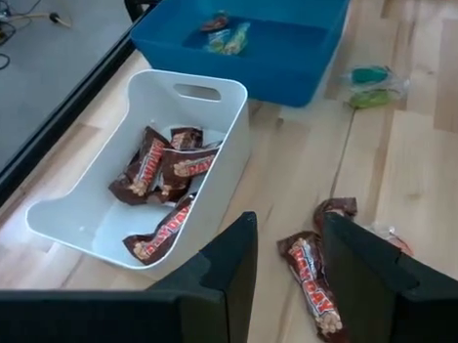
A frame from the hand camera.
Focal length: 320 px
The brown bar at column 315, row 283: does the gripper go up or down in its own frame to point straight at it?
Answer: Down
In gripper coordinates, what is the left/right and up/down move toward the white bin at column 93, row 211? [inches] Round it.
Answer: Left 7 inches, then down 4 inches
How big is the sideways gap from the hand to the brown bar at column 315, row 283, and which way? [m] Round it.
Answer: Right 0.03 metres
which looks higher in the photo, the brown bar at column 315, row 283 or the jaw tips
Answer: The jaw tips
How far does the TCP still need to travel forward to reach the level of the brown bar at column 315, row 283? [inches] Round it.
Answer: 4 inches
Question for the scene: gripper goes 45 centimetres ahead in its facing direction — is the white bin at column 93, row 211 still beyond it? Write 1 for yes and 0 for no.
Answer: 0
